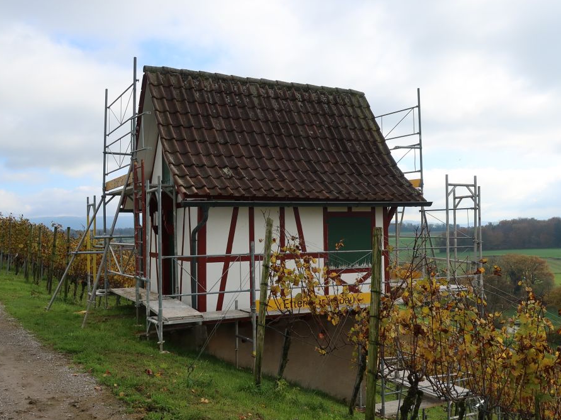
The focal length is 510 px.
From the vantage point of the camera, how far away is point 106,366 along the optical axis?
27.5 ft

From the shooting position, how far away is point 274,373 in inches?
471

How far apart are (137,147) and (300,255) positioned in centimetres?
677

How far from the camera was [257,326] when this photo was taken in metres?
7.71

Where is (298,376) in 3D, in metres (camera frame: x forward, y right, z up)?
(12.28, 0.44, -4.00)

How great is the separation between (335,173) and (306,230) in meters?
1.82

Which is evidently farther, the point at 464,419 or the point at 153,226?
the point at 153,226

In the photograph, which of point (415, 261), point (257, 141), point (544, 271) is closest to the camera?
point (257, 141)

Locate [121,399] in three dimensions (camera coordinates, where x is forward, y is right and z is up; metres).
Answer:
(6.94, -2.18, -2.59)

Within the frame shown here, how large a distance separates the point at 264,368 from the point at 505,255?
117 ft

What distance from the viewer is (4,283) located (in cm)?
2023

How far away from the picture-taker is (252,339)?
10924mm

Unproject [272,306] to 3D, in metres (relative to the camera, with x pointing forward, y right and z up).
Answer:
(11.53, -0.19, -2.17)

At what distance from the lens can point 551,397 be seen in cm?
654

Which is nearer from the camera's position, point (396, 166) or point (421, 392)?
point (421, 392)

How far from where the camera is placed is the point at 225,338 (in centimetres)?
1138

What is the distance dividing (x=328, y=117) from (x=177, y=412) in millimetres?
10325

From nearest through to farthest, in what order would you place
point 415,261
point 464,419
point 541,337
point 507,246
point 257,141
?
1. point 541,337
2. point 464,419
3. point 257,141
4. point 415,261
5. point 507,246

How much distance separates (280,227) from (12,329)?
6.50 m

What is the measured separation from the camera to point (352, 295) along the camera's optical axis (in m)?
8.57

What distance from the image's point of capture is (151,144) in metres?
13.8

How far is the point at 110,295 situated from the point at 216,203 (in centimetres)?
535

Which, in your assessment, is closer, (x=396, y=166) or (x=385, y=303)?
(x=385, y=303)
